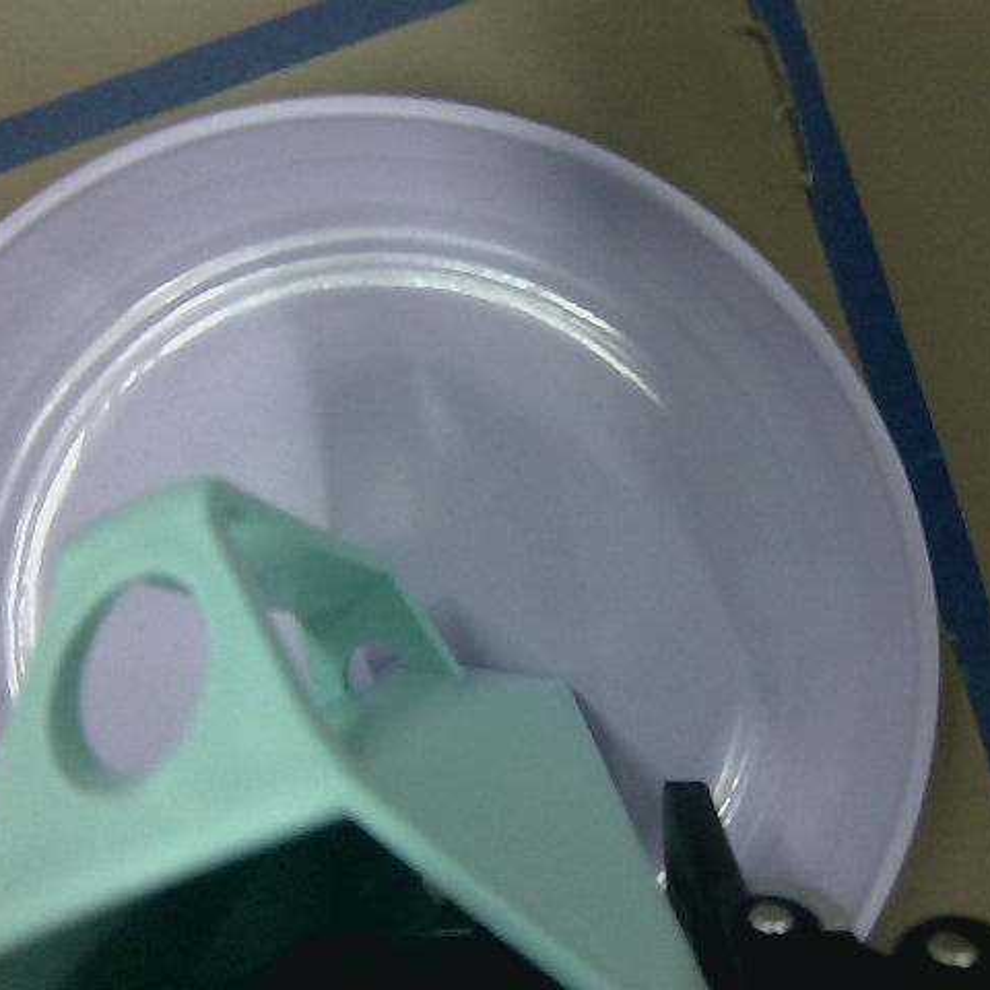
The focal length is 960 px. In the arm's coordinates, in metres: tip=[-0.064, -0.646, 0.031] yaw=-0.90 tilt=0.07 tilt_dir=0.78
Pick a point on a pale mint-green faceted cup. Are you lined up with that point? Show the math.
Pale mint-green faceted cup: at (397, 782)
Where the gripper would land: (610, 779)
Gap right in the picture ≈ -0.026 m
Gap up in the picture ≈ 0.031 m
Picture right, in the arm's axes = (cos(yaw), sin(yaw)) = (cos(-0.90), sin(-0.90)) = (0.622, -0.783)
Picture up, in the arm's axes = (-sin(yaw), cos(yaw)) = (0.783, 0.622)
Move = gap right · picture right + gap up · picture up = -0.026 · (0.622, -0.783) + 0.031 · (0.783, 0.622) = (0.008, 0.040) m
Goal = tip + move = (-0.064, -0.646) + (0.008, 0.040) = (-0.056, -0.606) m
Length of the move = √(0.008² + 0.040²) = 0.041 m
Lined up (within 0.02 m)? 0.041 ≥ 0.02, so no
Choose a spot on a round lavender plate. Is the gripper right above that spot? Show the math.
Round lavender plate: at (562, 413)
Where the gripper would land: (610, 779)
Gap right in the picture ≈ -0.008 m
Gap up in the picture ≈ 0.073 m
Picture right, in the arm's axes = (cos(yaw), sin(yaw)) = (cos(-0.90), sin(-0.90)) = (0.622, -0.783)
Picture up, in the arm's axes = (-sin(yaw), cos(yaw)) = (0.783, 0.622)
Move = gap right · picture right + gap up · picture up = -0.008 · (0.622, -0.783) + 0.073 · (0.783, 0.622) = (0.052, 0.052) m
Goal = tip + move = (-0.064, -0.646) + (0.052, 0.052) = (-0.012, -0.594) m
Length of the move = √(0.052² + 0.052²) = 0.074 m
Lined up (within 0.02 m)? 0.074 ≥ 0.02, so no
